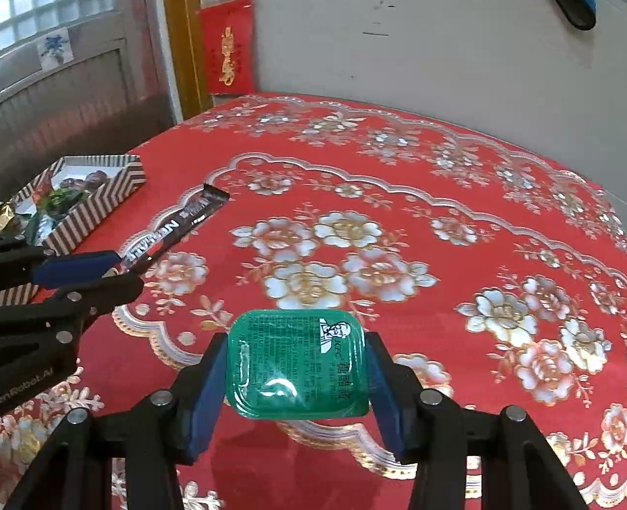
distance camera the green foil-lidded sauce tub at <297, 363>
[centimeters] 10.2
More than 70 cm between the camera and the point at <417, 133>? Nope.
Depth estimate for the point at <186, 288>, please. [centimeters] 22.0
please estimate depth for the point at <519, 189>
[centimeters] 34.4
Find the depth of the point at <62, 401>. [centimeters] 13.9
